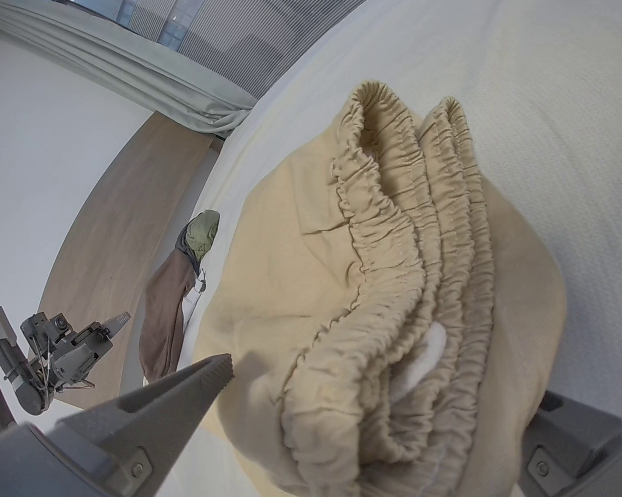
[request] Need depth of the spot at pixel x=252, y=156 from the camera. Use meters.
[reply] 0.484m, roughly.
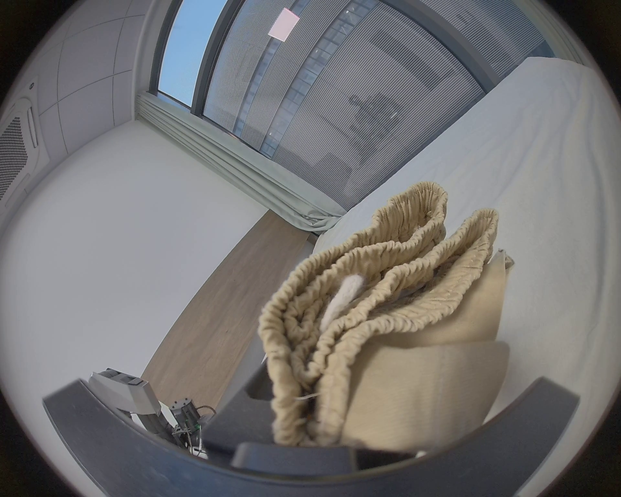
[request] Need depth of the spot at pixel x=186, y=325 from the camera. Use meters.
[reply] 0.715m, roughly.
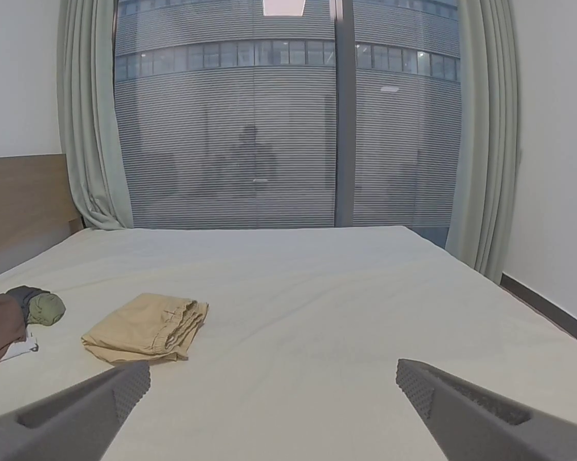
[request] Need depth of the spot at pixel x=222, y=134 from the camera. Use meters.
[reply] 1.469m, roughly.
